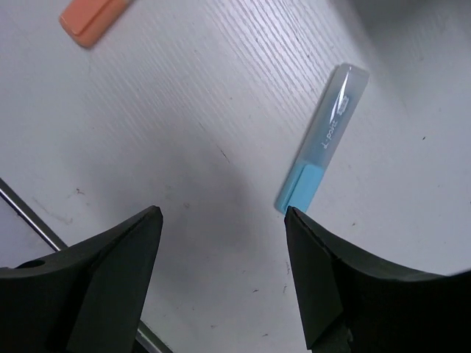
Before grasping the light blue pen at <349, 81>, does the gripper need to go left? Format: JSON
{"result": false}
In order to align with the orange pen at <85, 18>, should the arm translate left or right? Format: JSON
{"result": "left"}
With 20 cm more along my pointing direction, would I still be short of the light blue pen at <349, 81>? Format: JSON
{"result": false}
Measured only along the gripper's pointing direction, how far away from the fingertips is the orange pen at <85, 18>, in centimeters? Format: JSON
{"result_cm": 11.2}
